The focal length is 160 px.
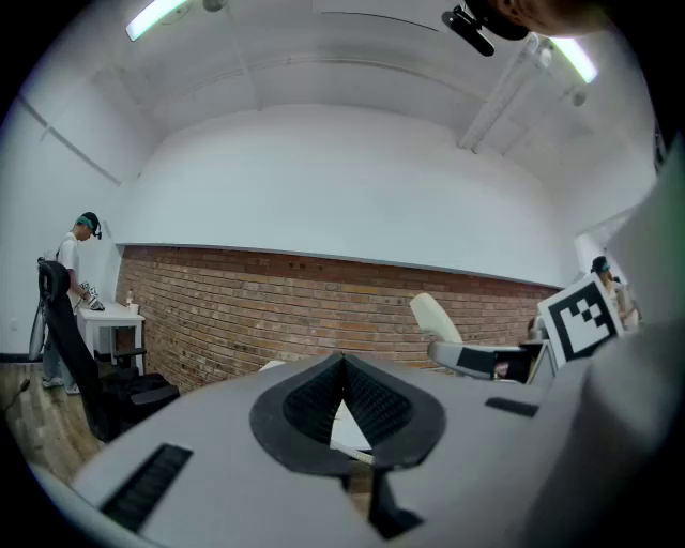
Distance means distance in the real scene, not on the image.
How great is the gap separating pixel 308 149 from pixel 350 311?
1.28m

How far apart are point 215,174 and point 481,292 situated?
2.41m

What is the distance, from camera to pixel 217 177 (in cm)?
103.0

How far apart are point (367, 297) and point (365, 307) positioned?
7.0 centimetres

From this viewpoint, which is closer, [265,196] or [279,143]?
[265,196]

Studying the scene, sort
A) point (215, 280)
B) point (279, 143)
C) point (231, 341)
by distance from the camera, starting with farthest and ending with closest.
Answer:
point (279, 143), point (215, 280), point (231, 341)

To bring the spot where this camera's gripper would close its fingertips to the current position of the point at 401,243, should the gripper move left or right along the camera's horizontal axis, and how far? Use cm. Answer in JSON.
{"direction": "right", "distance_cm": 35.5}

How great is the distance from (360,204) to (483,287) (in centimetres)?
117.4

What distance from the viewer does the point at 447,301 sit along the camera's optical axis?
3.416 feet

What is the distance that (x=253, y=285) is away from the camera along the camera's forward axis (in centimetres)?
101.6

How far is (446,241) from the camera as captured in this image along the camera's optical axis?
969 millimetres

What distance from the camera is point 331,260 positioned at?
3.501ft

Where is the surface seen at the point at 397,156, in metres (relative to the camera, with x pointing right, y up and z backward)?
(0.444, 0.953, -1.106)

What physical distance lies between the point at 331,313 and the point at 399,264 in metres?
0.53

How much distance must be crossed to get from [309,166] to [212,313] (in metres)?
1.28

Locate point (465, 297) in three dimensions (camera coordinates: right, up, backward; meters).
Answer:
(0.927, -0.175, -1.051)

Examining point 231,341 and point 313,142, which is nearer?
point 231,341

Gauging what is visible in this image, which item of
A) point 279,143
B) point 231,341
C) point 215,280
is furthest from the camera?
point 279,143

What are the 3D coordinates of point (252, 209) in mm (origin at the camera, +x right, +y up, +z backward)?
(-615, 440, -969)

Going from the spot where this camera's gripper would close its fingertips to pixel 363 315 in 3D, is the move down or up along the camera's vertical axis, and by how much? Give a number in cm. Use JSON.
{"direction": "down", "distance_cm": 21.0}

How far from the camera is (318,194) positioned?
1.00m

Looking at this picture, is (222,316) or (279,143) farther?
(279,143)

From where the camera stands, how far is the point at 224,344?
92.3 centimetres

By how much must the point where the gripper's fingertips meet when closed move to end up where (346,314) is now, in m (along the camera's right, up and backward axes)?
(0.014, -0.201, -0.893)

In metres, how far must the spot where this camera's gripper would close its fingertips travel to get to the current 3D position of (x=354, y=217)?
0.95

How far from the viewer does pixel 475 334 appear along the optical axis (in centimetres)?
99.6

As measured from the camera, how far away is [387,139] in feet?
3.77
